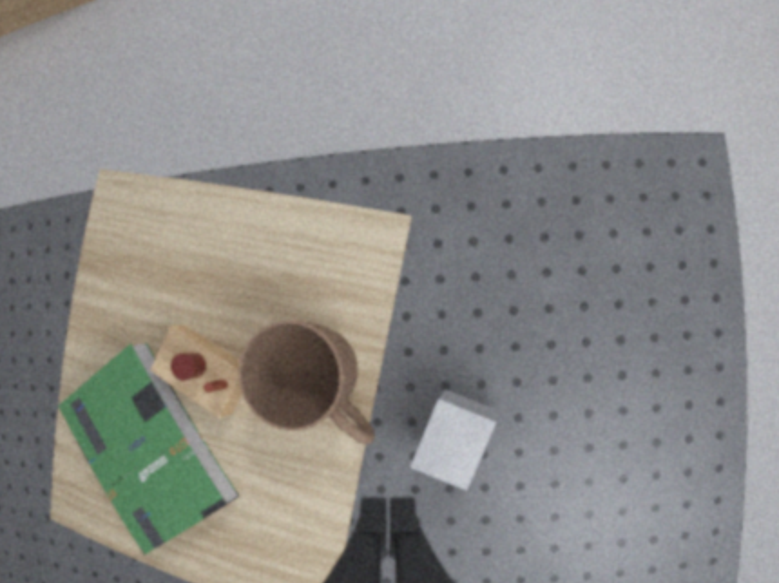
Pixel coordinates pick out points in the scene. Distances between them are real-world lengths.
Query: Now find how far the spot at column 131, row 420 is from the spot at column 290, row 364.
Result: roughly 6.6 in
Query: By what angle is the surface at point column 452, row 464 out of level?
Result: roughly 0 degrees
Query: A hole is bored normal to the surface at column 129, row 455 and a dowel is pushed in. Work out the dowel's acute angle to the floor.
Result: roughly 90 degrees
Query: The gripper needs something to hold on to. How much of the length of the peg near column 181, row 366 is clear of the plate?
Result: roughly 0.9 in
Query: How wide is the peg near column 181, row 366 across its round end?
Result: roughly 0.9 in
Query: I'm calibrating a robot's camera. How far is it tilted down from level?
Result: roughly 80 degrees
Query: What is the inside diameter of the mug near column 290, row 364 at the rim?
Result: roughly 3.2 in
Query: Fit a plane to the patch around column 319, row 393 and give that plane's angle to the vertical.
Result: roughly 90 degrees
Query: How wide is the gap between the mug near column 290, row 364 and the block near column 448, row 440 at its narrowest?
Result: roughly 1.4 in
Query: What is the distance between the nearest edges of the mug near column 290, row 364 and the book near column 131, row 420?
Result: roughly 3.6 in
